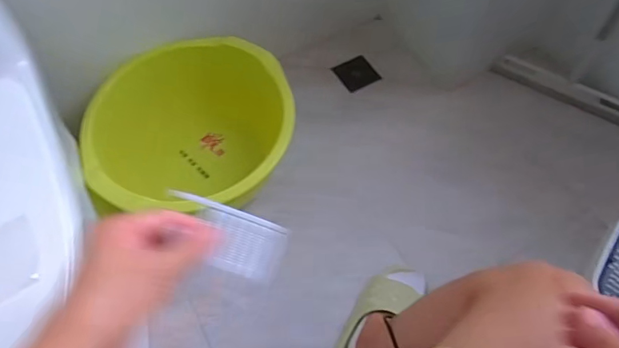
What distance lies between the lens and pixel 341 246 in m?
0.936

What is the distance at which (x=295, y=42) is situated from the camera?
1.088 meters

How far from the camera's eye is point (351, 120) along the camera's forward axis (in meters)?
1.023

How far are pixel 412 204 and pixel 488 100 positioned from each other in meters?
0.340

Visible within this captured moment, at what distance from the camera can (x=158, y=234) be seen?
0.274 metres

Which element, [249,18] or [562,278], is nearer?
[562,278]

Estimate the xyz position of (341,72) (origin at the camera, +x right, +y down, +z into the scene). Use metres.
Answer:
(0.084, -0.265, 1.097)

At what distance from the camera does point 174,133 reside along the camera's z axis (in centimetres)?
97.3

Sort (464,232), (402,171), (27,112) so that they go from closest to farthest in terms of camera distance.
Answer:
(27,112)
(464,232)
(402,171)

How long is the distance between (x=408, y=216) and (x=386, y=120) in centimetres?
24.3

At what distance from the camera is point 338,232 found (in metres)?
0.947

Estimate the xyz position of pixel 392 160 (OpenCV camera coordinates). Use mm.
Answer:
(190, -30, 965)

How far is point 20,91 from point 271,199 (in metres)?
0.536

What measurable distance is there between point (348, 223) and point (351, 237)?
3.2cm

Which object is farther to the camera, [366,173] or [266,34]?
[266,34]

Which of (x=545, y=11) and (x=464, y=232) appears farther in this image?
(x=545, y=11)

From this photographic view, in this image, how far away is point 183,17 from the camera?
999 mm

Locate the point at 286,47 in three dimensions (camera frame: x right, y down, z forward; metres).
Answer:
(-0.059, -0.331, 1.092)

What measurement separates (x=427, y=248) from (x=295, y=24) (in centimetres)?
63.8

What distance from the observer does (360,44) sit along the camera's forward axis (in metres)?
1.049

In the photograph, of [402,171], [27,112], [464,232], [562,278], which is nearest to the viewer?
[562,278]

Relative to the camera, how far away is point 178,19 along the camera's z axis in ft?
3.257

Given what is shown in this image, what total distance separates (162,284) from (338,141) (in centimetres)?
77.9
